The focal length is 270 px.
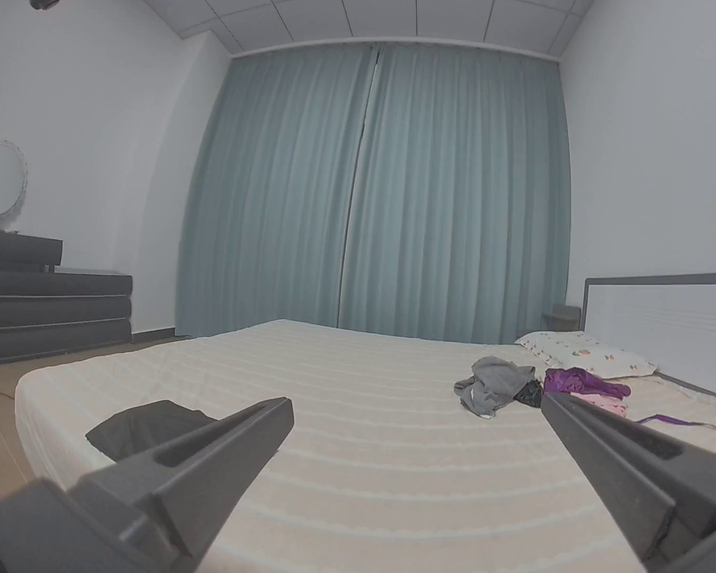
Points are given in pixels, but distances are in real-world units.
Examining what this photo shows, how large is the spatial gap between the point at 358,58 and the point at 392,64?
344mm

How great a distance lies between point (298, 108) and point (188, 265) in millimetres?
1718

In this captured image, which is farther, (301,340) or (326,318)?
(326,318)

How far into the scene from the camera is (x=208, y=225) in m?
2.32

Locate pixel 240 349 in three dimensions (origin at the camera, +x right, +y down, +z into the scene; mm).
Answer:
(-477, 252, 1070)

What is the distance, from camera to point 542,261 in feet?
5.50

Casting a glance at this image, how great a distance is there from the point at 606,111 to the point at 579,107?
40.9 cm

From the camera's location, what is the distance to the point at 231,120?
7.538ft

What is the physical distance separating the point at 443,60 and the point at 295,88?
53.49 inches

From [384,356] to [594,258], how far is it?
1447 mm

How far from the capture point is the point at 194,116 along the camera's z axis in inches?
85.22

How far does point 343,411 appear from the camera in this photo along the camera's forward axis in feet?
2.15

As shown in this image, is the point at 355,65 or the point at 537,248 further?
the point at 355,65

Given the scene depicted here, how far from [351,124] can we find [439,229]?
1.13 meters

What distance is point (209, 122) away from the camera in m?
2.36

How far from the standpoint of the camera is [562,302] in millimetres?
1653

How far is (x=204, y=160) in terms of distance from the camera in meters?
2.36

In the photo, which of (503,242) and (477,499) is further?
(503,242)

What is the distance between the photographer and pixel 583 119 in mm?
1316

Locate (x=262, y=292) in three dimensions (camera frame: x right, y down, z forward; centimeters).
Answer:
(-77.3, 5.5, 218.4)

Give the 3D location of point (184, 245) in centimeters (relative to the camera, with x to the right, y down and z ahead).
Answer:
(-165.9, -36.0, 239.6)

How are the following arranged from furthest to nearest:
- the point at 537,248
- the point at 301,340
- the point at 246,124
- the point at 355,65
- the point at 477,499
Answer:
the point at 246,124
the point at 355,65
the point at 537,248
the point at 301,340
the point at 477,499

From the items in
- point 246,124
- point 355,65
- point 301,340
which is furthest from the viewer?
point 246,124
